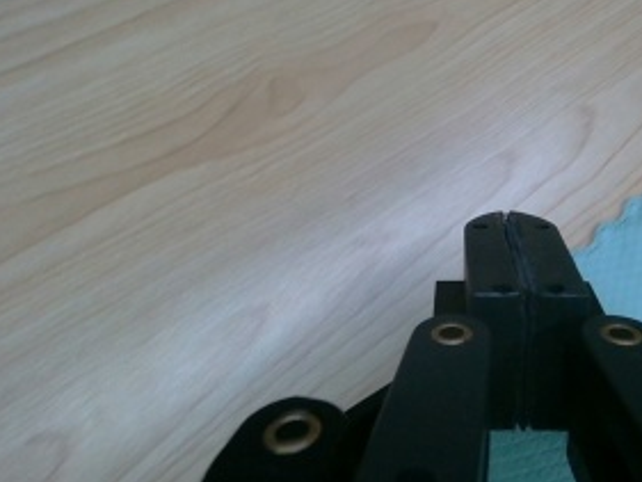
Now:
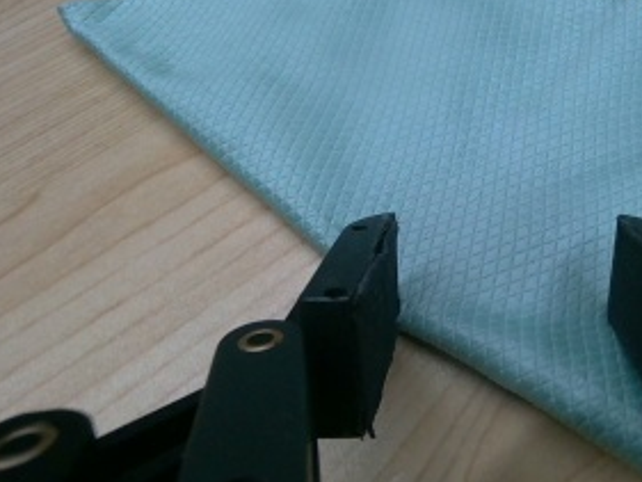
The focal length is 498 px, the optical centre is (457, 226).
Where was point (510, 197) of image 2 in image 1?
out of view
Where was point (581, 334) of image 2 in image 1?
out of view
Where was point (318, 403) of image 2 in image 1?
on the gripper
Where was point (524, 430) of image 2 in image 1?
out of view
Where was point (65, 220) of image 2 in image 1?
out of view
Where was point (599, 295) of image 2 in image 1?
out of view
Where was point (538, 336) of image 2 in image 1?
out of view
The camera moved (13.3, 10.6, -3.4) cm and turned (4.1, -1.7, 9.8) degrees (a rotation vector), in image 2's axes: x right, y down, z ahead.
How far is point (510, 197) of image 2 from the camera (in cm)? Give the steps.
Match in image 1: out of view, so can't triangulate
Depth ≈ 10.8 cm
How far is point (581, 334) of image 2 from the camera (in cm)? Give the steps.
Match in image 1: out of view, so can't triangulate
Depth ≈ 9.2 cm
